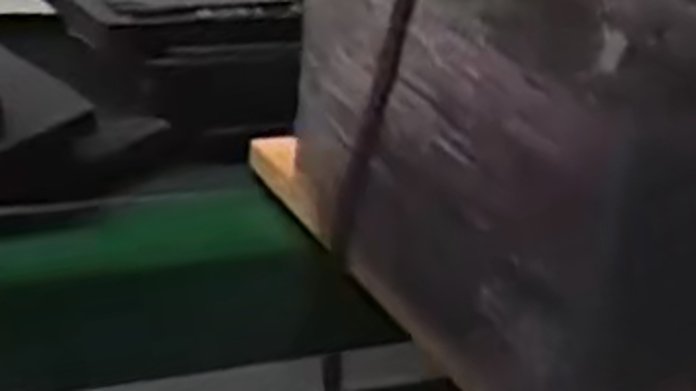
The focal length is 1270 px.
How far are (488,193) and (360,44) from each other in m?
0.21

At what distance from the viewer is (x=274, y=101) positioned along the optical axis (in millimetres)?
1144

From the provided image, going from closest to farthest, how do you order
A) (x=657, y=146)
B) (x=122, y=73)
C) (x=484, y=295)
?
(x=657, y=146) → (x=484, y=295) → (x=122, y=73)

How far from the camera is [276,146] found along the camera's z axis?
1.12 meters

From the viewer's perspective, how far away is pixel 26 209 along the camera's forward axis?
1.04m

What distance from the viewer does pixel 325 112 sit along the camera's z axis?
38.53 inches

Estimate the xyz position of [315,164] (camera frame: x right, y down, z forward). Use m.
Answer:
(-0.025, -0.025, 1.018)

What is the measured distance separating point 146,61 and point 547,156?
570 millimetres

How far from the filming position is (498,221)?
742 mm

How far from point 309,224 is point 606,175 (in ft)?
1.38

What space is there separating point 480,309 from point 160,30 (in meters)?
0.51

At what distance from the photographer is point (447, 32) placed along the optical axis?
2.561 ft

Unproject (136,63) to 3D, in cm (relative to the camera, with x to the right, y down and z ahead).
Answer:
(-18.9, -11.8, 117.1)

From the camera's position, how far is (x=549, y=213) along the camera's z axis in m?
0.69

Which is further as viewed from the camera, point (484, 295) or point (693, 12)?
point (693, 12)

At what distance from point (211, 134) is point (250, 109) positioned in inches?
1.83

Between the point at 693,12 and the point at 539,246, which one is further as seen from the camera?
the point at 693,12

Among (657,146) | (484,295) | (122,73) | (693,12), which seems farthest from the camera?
(122,73)

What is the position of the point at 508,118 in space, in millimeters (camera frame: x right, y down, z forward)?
(91, -43, 717)

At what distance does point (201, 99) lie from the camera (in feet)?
3.82

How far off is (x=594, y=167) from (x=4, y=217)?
55.8 centimetres

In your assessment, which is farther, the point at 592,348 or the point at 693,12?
the point at 693,12

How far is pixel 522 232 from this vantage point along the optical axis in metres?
0.72
